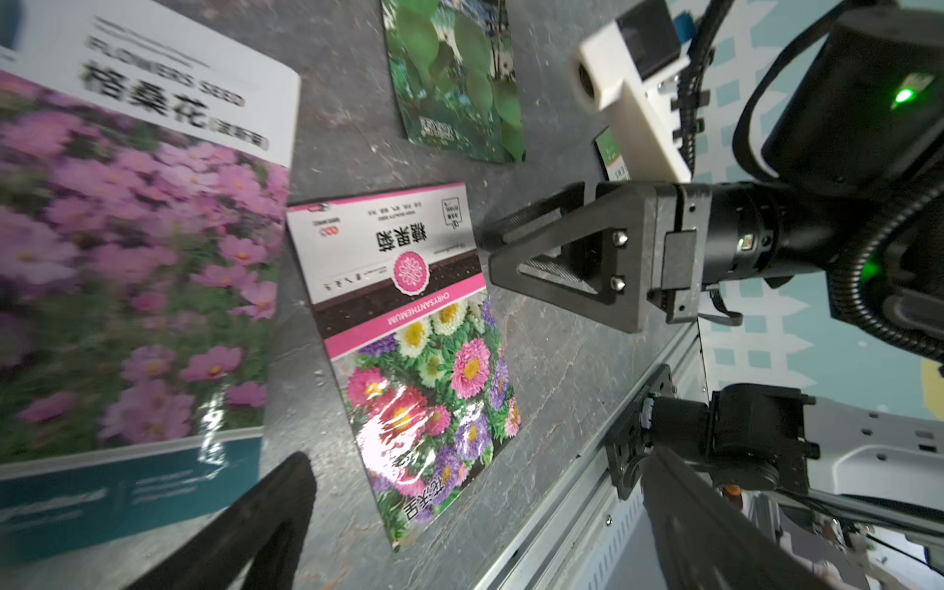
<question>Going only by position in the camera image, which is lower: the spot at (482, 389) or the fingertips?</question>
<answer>The fingertips</answer>
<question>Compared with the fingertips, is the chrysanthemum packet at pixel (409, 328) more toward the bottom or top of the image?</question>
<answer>Top</answer>
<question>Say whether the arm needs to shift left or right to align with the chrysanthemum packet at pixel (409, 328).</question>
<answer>Left</answer>
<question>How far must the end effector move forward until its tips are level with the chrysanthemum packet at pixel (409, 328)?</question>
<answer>9.6 centimeters</answer>
